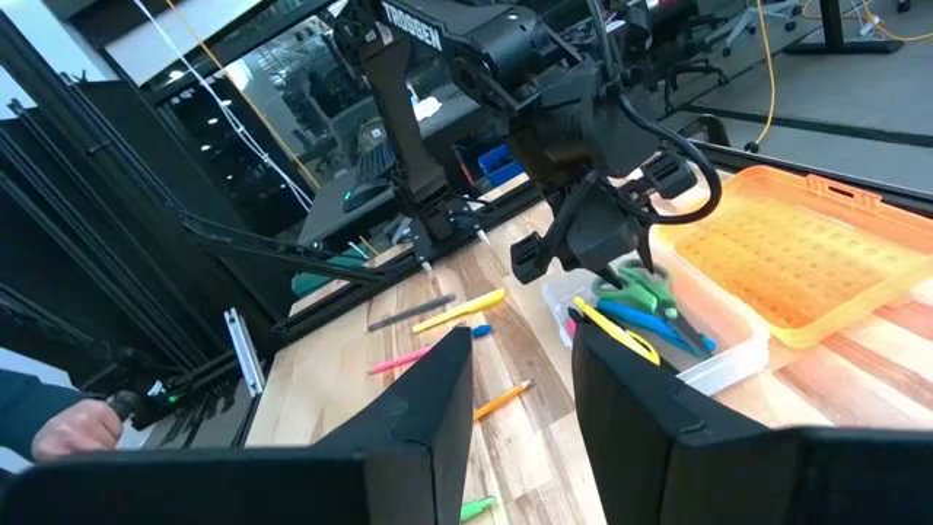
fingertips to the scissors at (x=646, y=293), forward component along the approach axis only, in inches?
approx. 12.3 in
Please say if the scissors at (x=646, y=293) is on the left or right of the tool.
right
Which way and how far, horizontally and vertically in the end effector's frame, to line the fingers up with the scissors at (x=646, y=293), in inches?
right 5.9 in, then down 5.1 in
